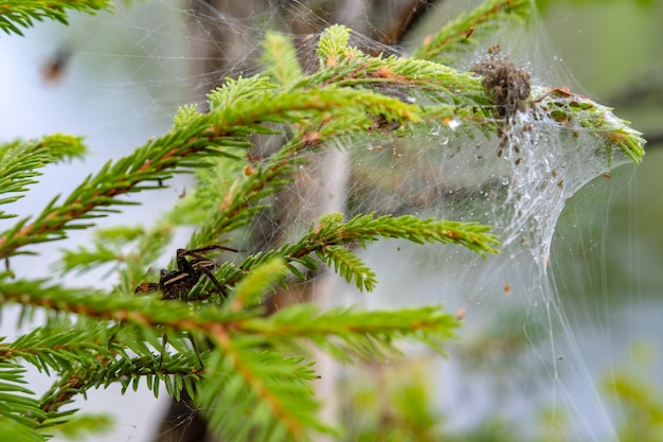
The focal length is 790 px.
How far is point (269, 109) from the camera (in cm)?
20.1
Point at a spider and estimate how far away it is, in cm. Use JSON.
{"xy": [184, 281], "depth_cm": 24.1}
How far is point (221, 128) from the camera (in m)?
0.205
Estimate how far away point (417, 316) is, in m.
0.174
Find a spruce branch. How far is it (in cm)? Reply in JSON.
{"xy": [356, 330], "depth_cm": 17.3}
